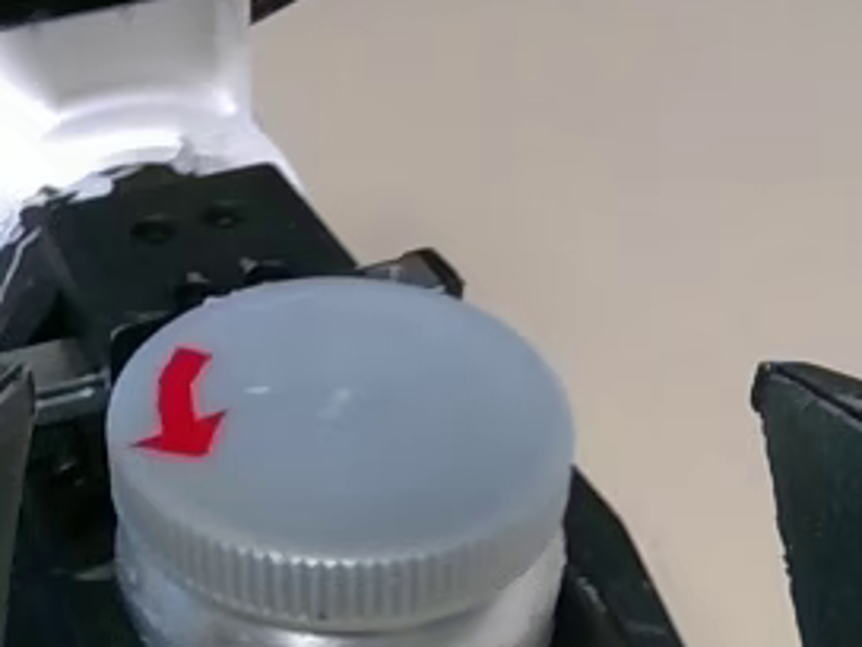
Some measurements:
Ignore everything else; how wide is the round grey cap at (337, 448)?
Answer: 5.2 centimeters.
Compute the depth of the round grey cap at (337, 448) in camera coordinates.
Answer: 13.9 centimeters.
